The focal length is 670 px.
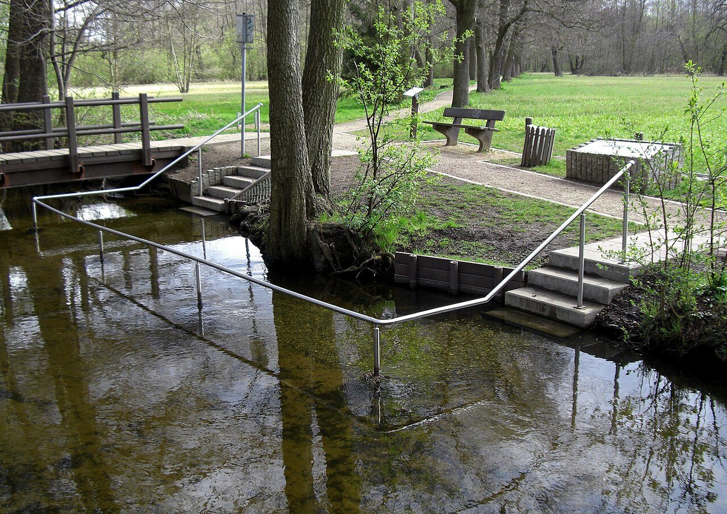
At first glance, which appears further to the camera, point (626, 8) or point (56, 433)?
point (626, 8)

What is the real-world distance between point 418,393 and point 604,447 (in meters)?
1.82

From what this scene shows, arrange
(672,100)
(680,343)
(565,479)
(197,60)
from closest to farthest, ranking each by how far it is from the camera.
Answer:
(565,479) → (680,343) → (672,100) → (197,60)

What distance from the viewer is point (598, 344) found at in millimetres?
7721

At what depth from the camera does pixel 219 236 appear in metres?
13.2

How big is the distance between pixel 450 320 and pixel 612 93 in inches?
1142

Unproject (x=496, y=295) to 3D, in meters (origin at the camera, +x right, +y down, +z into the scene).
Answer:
(1.82, 0.52, 9.20)

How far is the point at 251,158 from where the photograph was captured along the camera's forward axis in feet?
54.0

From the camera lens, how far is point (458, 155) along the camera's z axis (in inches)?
633

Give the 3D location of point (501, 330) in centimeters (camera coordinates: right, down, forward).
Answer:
(169, 90, 826)

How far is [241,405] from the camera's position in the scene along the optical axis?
651 cm

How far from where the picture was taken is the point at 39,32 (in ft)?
55.2

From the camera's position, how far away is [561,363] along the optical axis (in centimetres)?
731

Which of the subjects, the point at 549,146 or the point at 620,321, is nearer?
the point at 620,321

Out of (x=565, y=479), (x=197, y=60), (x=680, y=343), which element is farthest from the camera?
(x=197, y=60)

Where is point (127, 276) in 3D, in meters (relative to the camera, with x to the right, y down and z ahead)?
(-3.81, 0.31, 10.87)

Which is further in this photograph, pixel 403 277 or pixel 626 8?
pixel 626 8

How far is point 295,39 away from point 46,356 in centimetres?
590

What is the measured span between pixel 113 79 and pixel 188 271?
15833 mm

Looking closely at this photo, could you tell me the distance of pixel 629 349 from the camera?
7.59 metres

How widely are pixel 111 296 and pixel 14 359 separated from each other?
2275 millimetres

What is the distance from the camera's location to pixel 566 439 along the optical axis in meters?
5.79

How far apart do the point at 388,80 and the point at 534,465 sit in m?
6.46
